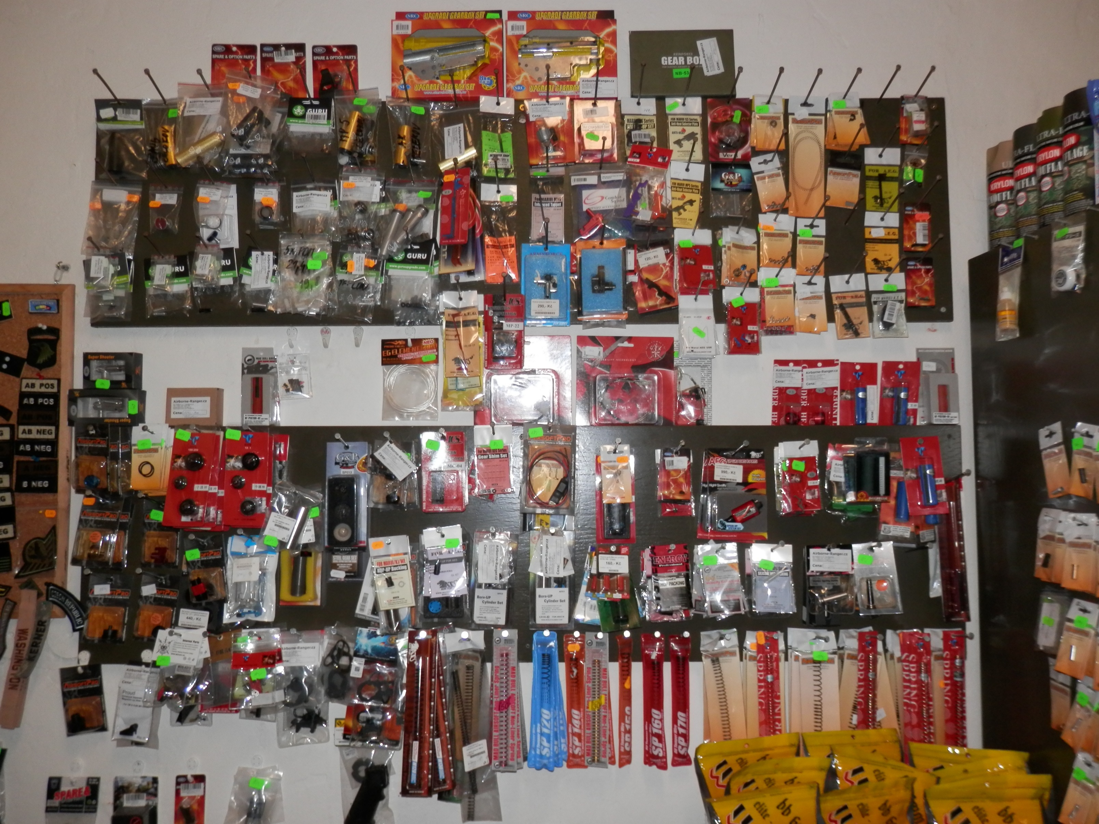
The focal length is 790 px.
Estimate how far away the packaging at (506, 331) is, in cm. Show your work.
Endpoints: (506, 293), (505, 369)
True span ≈ 12.9 cm
Span in the image = √((506 − 505)² + (369 − 293)²) = 76 px
Depth = focal length × true span / span in the image = 790 × 12.9 / 76 = 134.1 cm
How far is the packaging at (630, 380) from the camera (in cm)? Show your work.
Endpoints: (576, 379), (676, 379)
True span ≈ 17.5 cm
Span in the image = 676 − 576 = 100 px
Depth = focal length × true span / span in the image = 790 × 17.5 / 100 = 138.2 cm
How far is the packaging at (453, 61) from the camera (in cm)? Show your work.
Endpoints: (391, 55), (502, 55)
True span ≈ 19.8 cm
Span in the image = 502 − 391 = 111 px
Depth = focal length × true span / span in the image = 790 × 19.8 / 111 = 140.9 cm
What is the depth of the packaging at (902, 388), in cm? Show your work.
Endpoints: (901, 361), (898, 424)
True span ≈ 11.1 cm
Span in the image = √((901 − 898)² + (424 − 361)²) = 63 px
Depth = focal length × true span / span in the image = 790 × 11.1 / 63 = 139.2 cm
